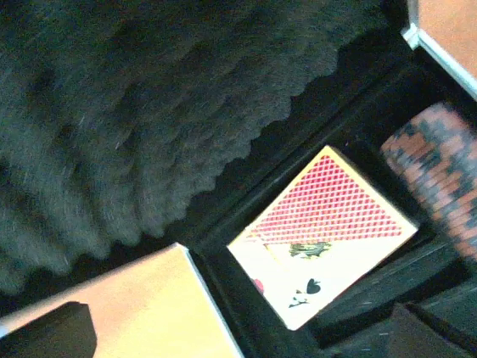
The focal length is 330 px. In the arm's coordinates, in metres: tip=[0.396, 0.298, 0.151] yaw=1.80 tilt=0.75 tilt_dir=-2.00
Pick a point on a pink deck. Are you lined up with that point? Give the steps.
Pink deck: at (329, 237)
Spot straight below the gripper: (354, 264)
Error right in the picture ≈ -0.014 m
Error up in the picture ≈ 0.014 m
Picture right, in the arm's axes = (cos(yaw), sin(yaw)) = (cos(1.80), sin(1.80)) = (-0.227, 0.974)
Picture up, in the arm's axes = (-sin(yaw), cos(yaw)) = (-0.974, -0.227)
Move = error right × picture right + error up × picture up = -0.014 × (-0.227, 0.974) + 0.014 × (-0.974, -0.227) = (-0.010, -0.017) m
New position = tip + move = (0.396, 0.298) + (-0.010, -0.017) = (0.386, 0.281) m
Length of the move = √((-0.010)² + (-0.017)²) = 0.01972 m
Lined up (within 0.02 m)? 0.01972 < 0.02, so yes
